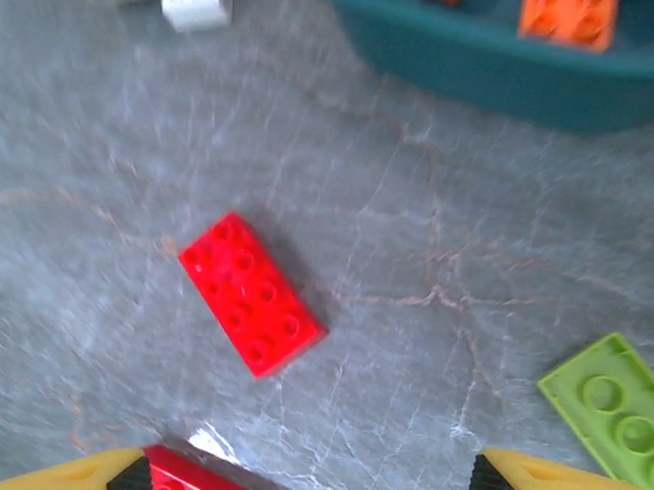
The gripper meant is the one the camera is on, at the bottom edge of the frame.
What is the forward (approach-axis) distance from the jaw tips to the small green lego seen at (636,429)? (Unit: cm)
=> Counting only the direction the gripper points, the small green lego seen at (636,429) is ahead of the jaw tips by 5.5 centimeters.
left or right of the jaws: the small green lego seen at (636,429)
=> To reach the small green lego seen at (636,429), the hand has to go right.
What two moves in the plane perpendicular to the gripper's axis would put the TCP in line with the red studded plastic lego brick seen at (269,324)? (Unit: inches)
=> The in-plane displacement from the gripper axis to the red studded plastic lego brick seen at (269,324) amounts to 0.6 inches left and 0.9 inches down.
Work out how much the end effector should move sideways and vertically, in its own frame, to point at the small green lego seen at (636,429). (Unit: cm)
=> The in-plane displacement from the gripper axis to the small green lego seen at (636,429) amounts to 11.0 centimeters right and 4.0 centimeters down.
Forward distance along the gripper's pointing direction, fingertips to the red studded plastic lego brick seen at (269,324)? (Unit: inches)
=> The approach-axis offset between the TCP and the red studded plastic lego brick seen at (269,324) is 3.8 inches.
